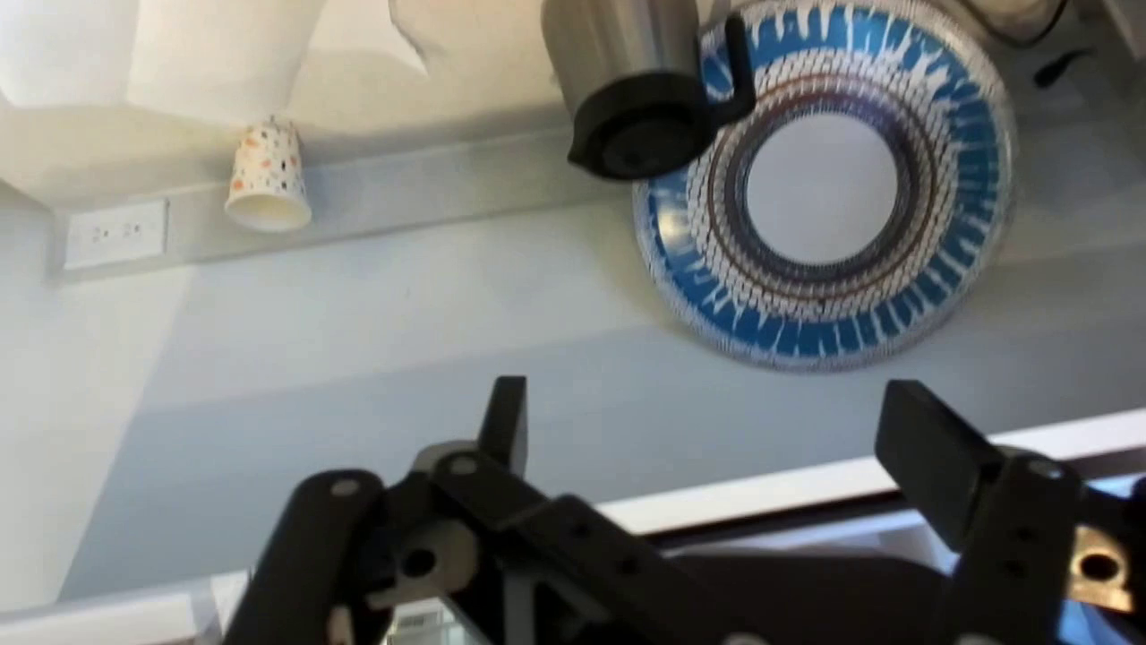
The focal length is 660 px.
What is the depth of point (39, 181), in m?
0.848
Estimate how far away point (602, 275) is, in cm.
83.9
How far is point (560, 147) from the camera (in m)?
0.896
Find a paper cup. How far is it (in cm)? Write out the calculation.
Position in the image: (269, 207)
Opposite edges: (253, 126), (272, 231)
Size in the image = sqrt((272 - 253)**2 + (231 - 126)**2) = 107 px
Real size ~ 12.9 cm
Distance from the camera = focal length * real size / size in the image = 660 * 12.9 / 107 = 79.6 cm
